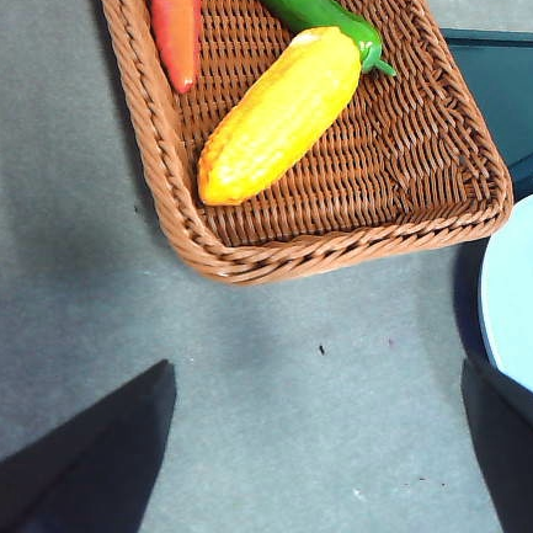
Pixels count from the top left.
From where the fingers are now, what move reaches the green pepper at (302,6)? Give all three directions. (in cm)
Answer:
1.3 to the left, 8.4 up and 28.0 forward
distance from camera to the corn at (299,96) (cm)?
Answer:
29.8
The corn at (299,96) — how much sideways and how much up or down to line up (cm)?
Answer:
1.2 to the left and 3.7 up
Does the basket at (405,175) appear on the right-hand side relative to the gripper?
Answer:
Yes
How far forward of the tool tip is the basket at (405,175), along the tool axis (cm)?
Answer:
23.9
